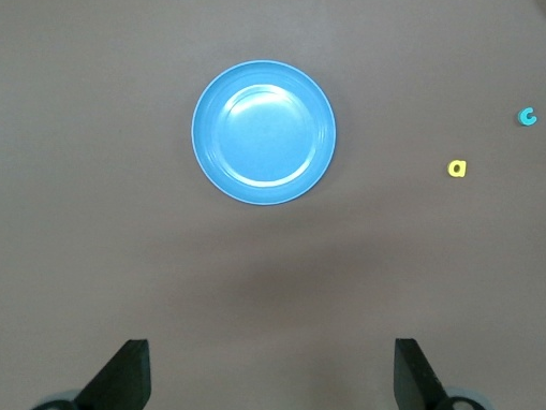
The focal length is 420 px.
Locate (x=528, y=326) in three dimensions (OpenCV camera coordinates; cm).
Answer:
(41.1, 19.6, 64.7)

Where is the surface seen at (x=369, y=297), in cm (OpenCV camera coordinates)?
(15.0, 14.4, 64.2)

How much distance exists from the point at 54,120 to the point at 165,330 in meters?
0.348

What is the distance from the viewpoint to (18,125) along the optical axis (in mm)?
600

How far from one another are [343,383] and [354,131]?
40.3 cm

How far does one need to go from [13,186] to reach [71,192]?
0.082 m

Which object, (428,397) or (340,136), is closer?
(428,397)

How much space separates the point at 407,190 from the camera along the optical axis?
1.987 ft

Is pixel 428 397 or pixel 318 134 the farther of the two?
pixel 318 134

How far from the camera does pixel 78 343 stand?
668 millimetres

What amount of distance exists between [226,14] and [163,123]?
17.4 cm

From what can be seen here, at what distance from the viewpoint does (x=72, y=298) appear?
65.3 centimetres

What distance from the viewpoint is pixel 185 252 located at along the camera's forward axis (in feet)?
2.079

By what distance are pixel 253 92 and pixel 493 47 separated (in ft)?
1.136

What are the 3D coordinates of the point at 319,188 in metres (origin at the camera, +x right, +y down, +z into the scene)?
(0.068, -0.025, 0.608)

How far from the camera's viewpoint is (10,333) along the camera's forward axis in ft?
2.187

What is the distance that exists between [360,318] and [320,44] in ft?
1.360

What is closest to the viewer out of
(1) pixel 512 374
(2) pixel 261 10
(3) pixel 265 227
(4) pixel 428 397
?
(4) pixel 428 397

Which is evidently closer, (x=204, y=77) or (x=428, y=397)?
(x=428, y=397)

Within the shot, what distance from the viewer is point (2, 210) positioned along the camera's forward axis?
0.626 metres

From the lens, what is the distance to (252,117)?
585 millimetres

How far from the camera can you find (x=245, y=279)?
0.640m

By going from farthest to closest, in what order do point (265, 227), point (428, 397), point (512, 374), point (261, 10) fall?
point (512, 374) > point (265, 227) > point (261, 10) > point (428, 397)
